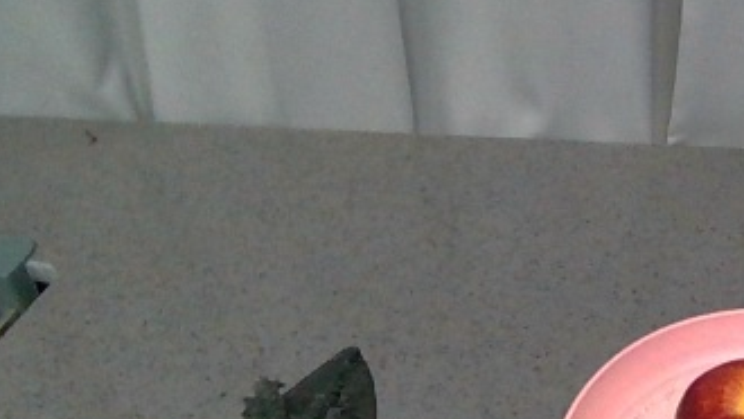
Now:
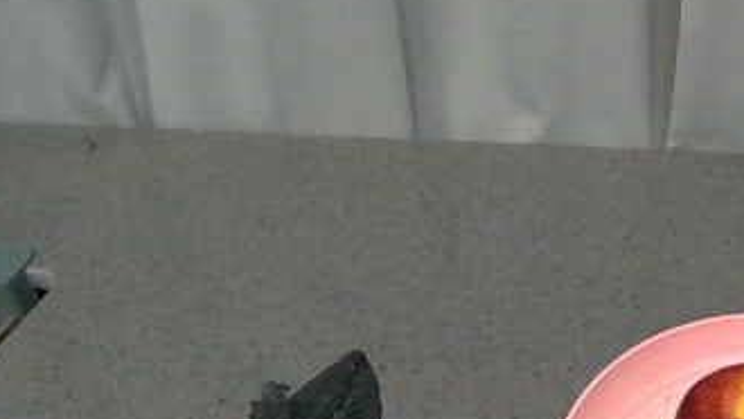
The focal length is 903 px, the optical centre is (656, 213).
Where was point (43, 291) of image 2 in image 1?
[44, 285]
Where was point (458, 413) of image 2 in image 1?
[459, 407]
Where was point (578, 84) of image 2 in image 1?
[579, 79]
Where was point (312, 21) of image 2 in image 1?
[313, 15]
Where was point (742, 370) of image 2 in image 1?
out of view
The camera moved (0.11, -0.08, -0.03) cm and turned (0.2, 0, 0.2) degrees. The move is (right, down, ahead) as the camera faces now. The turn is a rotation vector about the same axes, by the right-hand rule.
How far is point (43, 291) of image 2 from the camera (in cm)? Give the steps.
In image 1: (44, 285)
Lens distortion: too large to triangulate
Estimated depth ≈ 56.1 cm
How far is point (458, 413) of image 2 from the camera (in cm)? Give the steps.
In image 1: (459, 407)
Lens distortion: small
With the camera's turn undone = (459, 407) rotated by (-0.2, 0, -0.2) degrees = (460, 411)
Parallax in x = 460 - 458 = 2 px, too small to triangulate
Estimated depth ≈ 47.4 cm
